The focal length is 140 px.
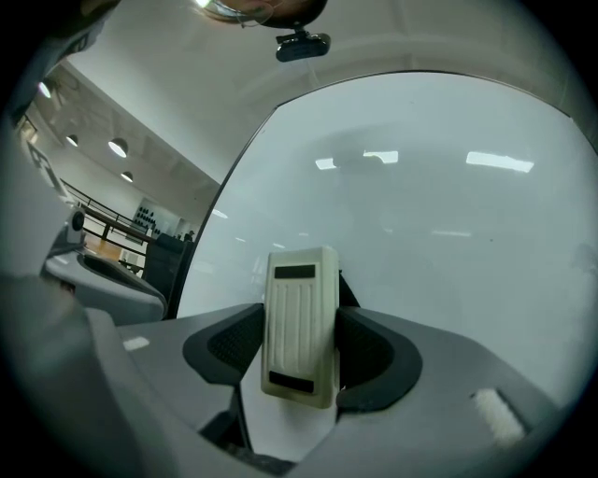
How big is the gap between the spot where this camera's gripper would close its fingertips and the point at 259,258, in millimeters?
96

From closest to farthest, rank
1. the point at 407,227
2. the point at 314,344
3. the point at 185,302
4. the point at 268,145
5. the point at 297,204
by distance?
the point at 314,344
the point at 407,227
the point at 297,204
the point at 185,302
the point at 268,145

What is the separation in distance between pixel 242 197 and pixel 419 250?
0.291 metres

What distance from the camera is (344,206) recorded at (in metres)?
0.153

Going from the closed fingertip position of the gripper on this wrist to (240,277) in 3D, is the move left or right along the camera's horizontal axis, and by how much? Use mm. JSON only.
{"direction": "left", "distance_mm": 78}

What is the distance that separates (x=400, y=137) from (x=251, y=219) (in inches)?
10.07

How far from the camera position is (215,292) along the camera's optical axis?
0.678ft

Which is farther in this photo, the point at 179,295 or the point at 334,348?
the point at 179,295

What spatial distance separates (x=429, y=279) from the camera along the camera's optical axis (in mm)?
90

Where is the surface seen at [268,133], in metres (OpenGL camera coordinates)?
(-0.090, 0.300, -0.352)

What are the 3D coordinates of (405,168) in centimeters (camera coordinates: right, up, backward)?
(12.2, 7.9, -13.1)

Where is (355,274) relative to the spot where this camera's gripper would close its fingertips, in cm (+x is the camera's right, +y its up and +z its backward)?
(5.8, 1.9, -1.6)

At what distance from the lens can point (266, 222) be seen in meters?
0.204

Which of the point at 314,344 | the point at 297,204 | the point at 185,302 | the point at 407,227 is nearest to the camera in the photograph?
the point at 314,344

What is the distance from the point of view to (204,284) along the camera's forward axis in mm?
230

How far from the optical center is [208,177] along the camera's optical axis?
2.175m

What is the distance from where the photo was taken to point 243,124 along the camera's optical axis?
2093 mm

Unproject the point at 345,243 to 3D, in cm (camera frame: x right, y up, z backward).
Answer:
(4.5, -0.6, -13.8)

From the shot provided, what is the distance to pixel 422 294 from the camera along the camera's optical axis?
89 mm

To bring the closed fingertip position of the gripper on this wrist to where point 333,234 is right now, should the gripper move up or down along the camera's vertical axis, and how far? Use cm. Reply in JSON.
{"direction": "up", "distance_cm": 5.5}

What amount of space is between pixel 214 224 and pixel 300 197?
0.216 m

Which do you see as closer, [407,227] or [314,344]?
[314,344]

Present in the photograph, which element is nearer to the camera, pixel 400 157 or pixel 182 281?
pixel 400 157

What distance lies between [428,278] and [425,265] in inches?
0.44

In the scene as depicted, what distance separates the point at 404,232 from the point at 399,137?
0.475 feet

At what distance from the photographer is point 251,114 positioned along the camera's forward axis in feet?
6.784

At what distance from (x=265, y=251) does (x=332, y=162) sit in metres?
0.156
